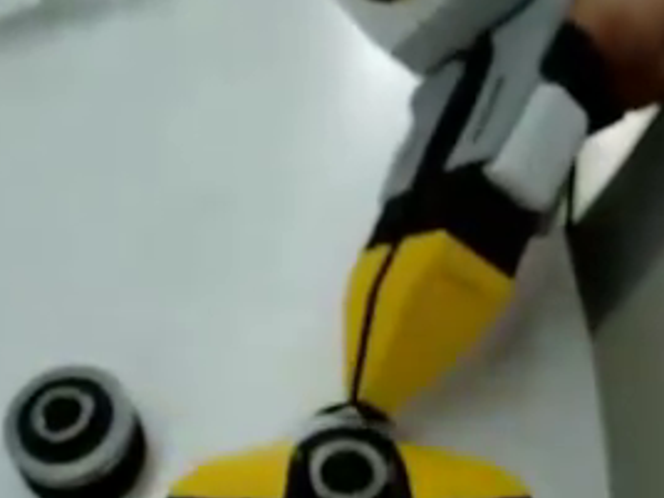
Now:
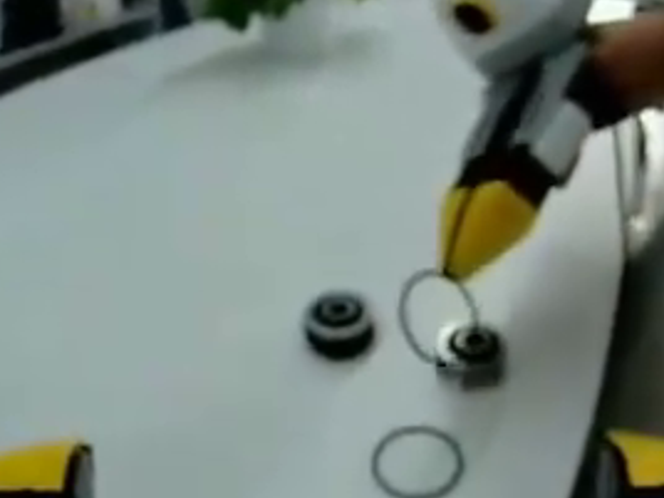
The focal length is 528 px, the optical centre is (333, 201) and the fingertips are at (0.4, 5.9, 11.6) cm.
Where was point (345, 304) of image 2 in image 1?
[77, 398]
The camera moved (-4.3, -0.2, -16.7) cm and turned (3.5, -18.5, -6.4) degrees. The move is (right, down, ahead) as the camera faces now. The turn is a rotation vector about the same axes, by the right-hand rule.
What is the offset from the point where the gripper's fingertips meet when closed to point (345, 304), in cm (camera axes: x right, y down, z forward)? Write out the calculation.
Same point in image 1: (77, 398)
Lens distortion: too large to triangulate
Depth ~ 31.3 cm
Right of the camera = (x - centre x) * depth / focal length = (345 - 333) * 31.3 / 528 = 0.7 cm
Down from the camera = (y - centre y) * depth / focal length = (304 - 201) * 31.3 / 528 = 6.1 cm
From the fingertips = (right, down, depth) - fingertips = (0.7, 6.1, 31.3) - (0.4, 5.9, 11.6) = (0.3, 0.2, 19.7) cm
Is that point where the fingertips would close? no
